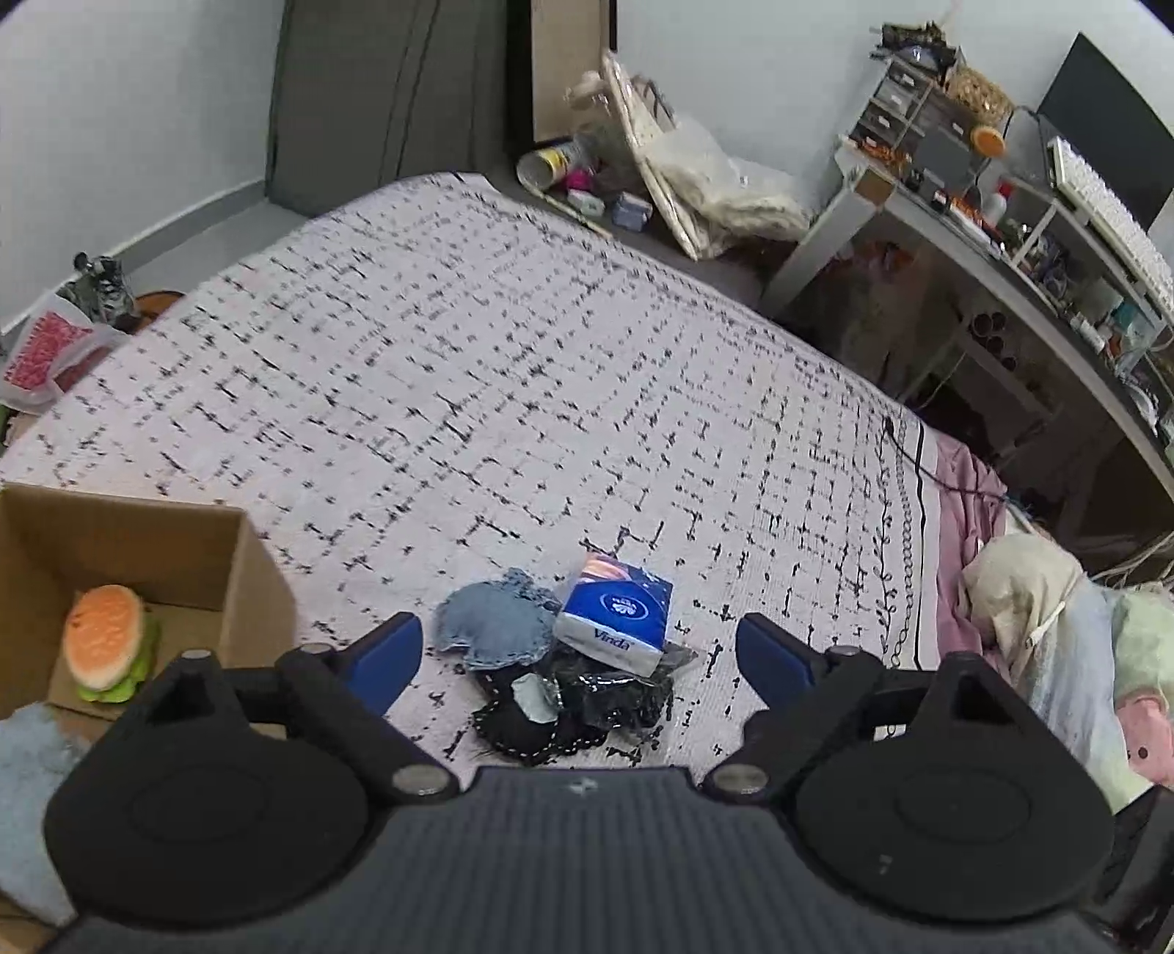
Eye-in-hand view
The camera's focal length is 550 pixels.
Check whether the blue Vinda tissue pack measures more than 1 inch from side to side. -> yes
How far away does the open cardboard box sit from the point where this was shot? -> 6.8 inches
distance camera the blue Vinda tissue pack -> 10.2 inches
Estimate the true distance between the open cardboard box near x=243, y=580 and the bedspread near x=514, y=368. -> 11.3 inches
